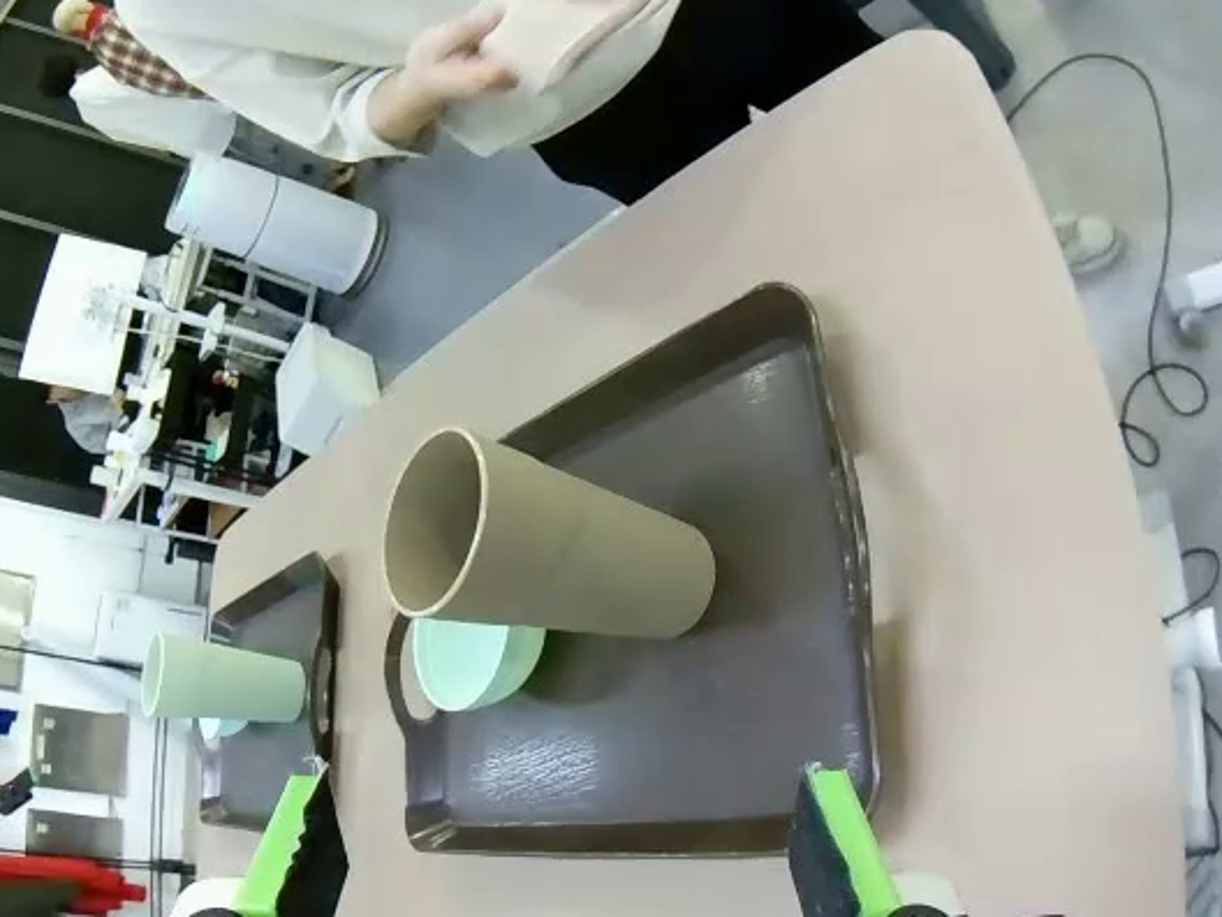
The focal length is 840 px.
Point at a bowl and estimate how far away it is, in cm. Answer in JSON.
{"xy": [475, 665], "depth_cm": 52.6}
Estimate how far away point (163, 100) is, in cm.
307.3
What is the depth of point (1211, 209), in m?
0.883
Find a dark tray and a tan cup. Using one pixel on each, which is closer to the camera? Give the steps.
Dark tray: pixel (639, 746), depth ~ 46.2 cm
Tan cup: pixel (501, 538), depth ~ 33.9 cm
Depths: 33.9 < 46.2
Answer: tan cup
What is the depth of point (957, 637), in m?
0.332
